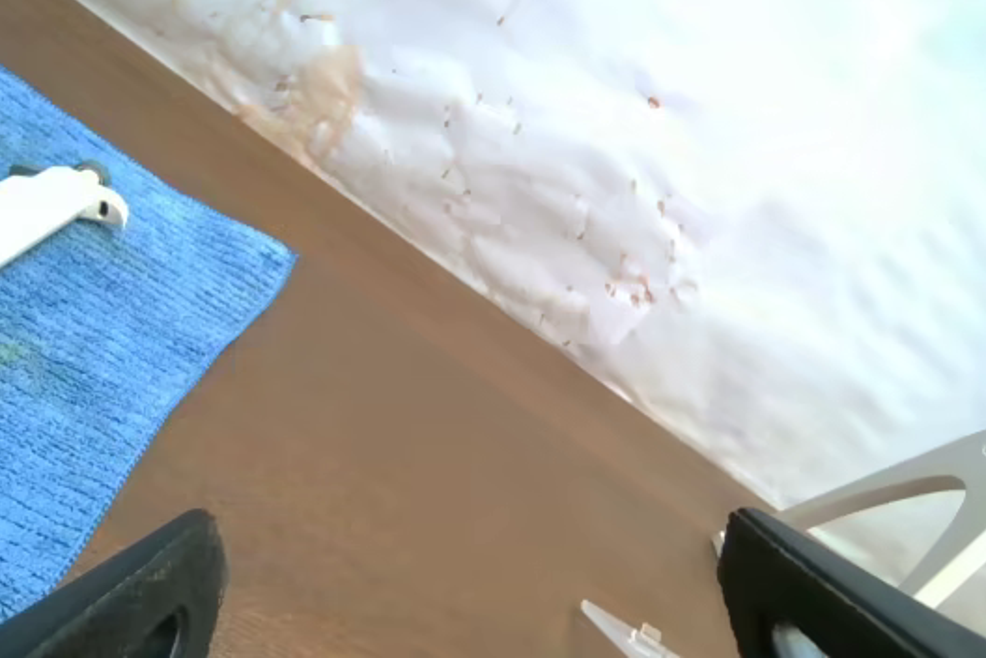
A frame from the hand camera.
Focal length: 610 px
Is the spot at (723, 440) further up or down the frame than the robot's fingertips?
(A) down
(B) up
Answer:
B
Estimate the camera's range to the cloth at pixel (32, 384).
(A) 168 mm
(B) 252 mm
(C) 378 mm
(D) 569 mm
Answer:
B
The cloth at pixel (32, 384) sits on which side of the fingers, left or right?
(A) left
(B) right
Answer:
A
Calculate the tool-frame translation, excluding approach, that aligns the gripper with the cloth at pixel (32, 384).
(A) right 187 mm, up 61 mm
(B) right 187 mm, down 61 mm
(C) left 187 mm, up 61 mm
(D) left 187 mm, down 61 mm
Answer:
D
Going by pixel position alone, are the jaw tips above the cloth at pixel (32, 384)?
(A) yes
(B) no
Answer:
B
